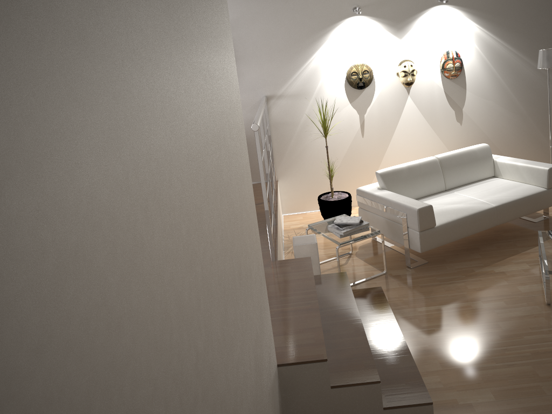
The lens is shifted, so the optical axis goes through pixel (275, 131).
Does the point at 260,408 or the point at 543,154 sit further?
the point at 543,154

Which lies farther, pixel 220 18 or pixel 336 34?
pixel 336 34

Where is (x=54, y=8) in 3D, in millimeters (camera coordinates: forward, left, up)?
(423, 198, 110)

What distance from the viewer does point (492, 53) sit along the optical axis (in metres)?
5.54

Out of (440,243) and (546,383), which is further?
(440,243)

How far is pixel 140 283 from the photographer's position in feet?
1.83

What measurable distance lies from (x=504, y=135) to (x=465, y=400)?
12.7 feet

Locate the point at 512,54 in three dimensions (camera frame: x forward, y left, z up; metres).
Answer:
(5.54, -2.78, 0.91)

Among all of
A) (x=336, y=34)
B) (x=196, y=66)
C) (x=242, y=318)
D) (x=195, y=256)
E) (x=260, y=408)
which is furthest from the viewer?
(x=336, y=34)

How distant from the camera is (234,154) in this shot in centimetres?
165

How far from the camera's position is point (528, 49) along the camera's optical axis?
18.1 ft

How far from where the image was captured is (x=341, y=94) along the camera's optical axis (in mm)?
5624

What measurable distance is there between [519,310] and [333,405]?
5.53 ft

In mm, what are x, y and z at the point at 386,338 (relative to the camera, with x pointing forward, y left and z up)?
(2922, -686, -1283)

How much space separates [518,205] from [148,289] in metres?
4.51

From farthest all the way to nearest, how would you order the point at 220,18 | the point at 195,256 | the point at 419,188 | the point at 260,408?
the point at 419,188, the point at 220,18, the point at 260,408, the point at 195,256

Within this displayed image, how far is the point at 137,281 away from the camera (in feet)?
1.79

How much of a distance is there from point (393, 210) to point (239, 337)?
313 centimetres

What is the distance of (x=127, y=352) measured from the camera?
0.49m

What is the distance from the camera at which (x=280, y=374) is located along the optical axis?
235 cm

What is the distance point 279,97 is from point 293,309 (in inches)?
125

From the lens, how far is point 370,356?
2.54 meters

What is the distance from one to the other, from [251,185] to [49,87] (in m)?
1.77
